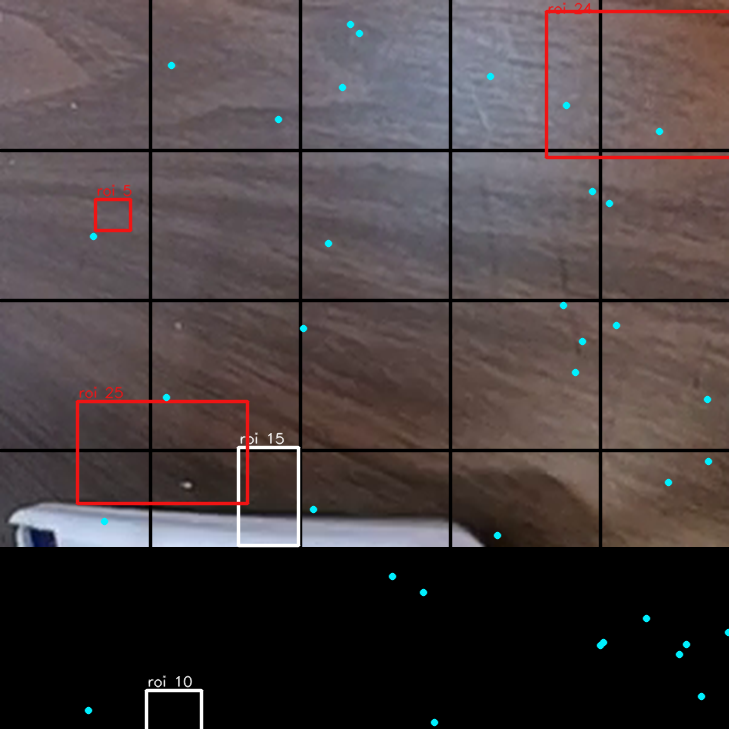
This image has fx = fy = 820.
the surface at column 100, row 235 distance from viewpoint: 169 millimeters
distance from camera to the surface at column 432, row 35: 111 millimeters
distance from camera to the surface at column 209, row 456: 147 millimeters
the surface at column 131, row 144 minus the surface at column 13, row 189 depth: -37 millimeters
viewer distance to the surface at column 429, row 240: 113 millimeters
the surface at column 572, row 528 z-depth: 99 millimeters
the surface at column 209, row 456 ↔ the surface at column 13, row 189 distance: 97 millimeters
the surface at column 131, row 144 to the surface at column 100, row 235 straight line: 22 millimeters
